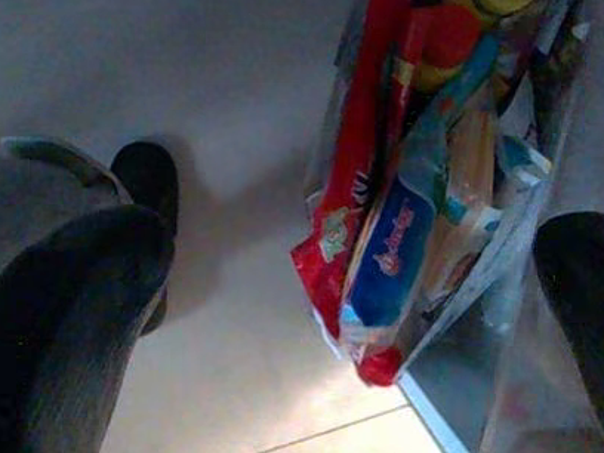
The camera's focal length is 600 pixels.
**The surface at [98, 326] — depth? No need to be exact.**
78 millimeters

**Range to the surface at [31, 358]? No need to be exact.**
64 millimeters

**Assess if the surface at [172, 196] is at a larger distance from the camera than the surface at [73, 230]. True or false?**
true

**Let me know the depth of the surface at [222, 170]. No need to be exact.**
599 millimeters

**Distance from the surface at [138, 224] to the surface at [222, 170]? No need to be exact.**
511 millimeters

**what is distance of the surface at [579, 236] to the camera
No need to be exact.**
92 millimeters

